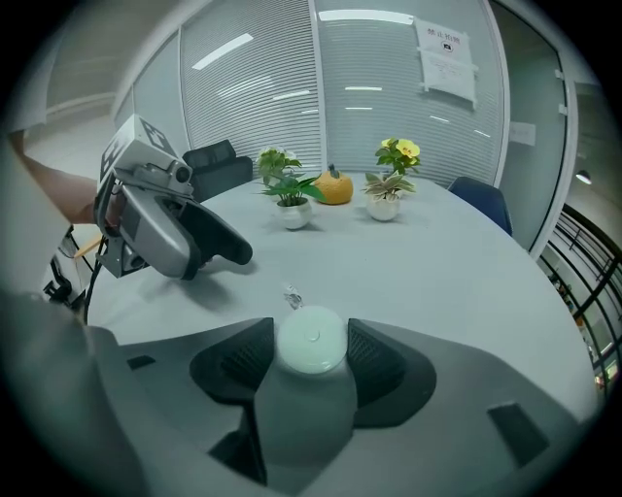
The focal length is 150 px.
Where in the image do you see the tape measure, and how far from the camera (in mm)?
[312, 340], 92 mm

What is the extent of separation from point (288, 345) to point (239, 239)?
0.113 meters

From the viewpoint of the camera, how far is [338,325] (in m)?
0.098

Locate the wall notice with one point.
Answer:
(445,49)

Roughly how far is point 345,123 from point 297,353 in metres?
0.927

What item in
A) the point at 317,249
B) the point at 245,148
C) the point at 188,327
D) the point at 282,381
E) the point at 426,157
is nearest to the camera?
the point at 282,381

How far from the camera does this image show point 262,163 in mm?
322

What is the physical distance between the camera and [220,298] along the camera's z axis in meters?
0.139

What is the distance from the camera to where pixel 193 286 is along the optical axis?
153 mm

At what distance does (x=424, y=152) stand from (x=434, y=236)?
29.28 inches

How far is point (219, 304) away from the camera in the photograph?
133 mm

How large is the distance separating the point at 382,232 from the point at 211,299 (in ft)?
0.824

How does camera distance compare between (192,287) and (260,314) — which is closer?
(260,314)

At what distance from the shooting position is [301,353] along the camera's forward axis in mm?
86

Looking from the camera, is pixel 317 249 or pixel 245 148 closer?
pixel 317 249

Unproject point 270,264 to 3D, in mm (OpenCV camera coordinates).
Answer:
(-50, 21, 180)

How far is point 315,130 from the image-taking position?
26.67 inches

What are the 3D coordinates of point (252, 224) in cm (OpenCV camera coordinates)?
(-11.7, -4.7, 28.2)

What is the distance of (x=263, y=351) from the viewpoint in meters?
0.080
